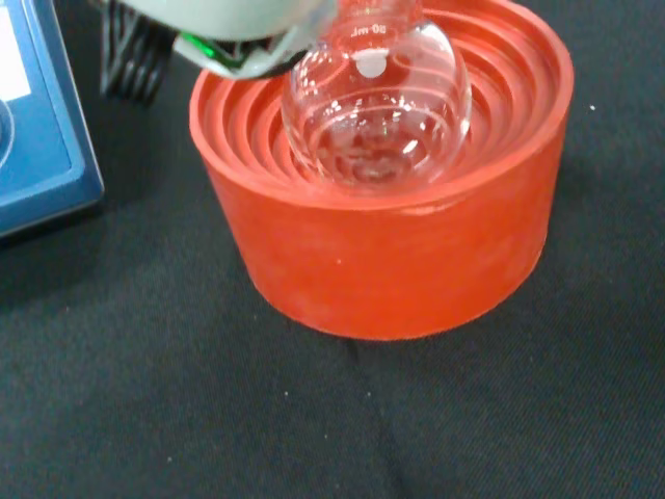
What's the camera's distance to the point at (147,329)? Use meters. 0.177 m.
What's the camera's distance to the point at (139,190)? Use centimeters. 21.7 cm.
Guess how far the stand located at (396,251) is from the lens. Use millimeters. 138 mm.
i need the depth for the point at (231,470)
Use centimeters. 14.7 cm.
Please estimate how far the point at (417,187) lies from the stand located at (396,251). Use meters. 0.027 m.
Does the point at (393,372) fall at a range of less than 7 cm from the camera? No.
